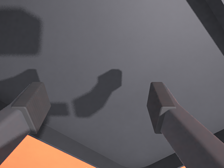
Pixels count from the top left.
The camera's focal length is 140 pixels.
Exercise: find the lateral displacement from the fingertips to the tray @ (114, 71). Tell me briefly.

For the tray: 0.5 in right.

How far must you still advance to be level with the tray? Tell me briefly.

Approx. 2.1 in.

